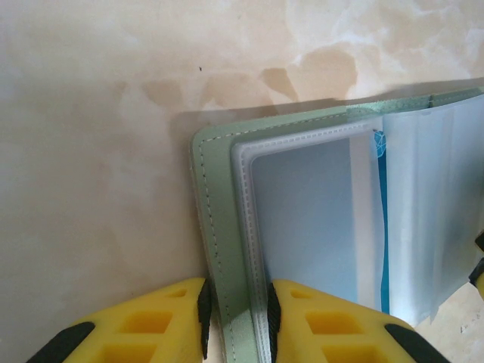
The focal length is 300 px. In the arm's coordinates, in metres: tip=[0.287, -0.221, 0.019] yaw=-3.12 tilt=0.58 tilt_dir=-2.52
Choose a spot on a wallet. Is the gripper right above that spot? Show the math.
Wallet: pixel (353, 202)
Spot straight below the gripper: (239, 292)
Error right in the picture ≈ 0.045 m
Error up in the picture ≈ 0.025 m
Picture right, in the arm's axes = (cos(yaw), sin(yaw)) = (cos(-3.12), sin(-3.12)) = (-1.000, -0.022)
Picture up, in the arm's axes = (-sin(yaw), cos(yaw)) = (0.022, -1.000)
Move = error right × picture right + error up × picture up = 0.045 × (-1.000, -0.022) + 0.025 × (0.022, -1.000) = (-0.044, -0.026) m
New position = tip + move = (0.287, -0.221) + (-0.044, -0.026) = (0.243, -0.247) m
Length of the move = √((-0.044)² + (-0.026)²) = 0.051 m
Lined up (within 0.02 m)? 0.051 ≥ 0.02, so no
